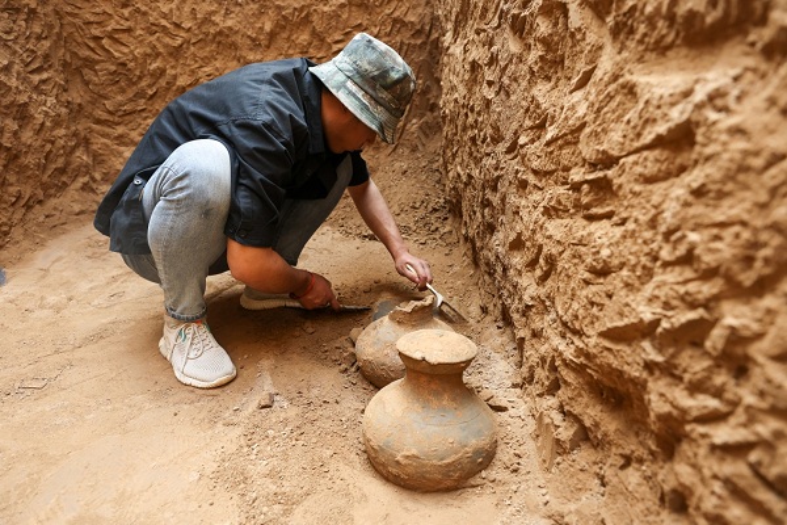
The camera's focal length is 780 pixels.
- For a two-finger grasp, how wide is the lidded pottery vessel at [430, 416] in m? Leave out the unit.
= 0.25
- What is the length of the pottery lid at its widest or tallest, whichever is longer in m? Leave out the unit.
= 0.16
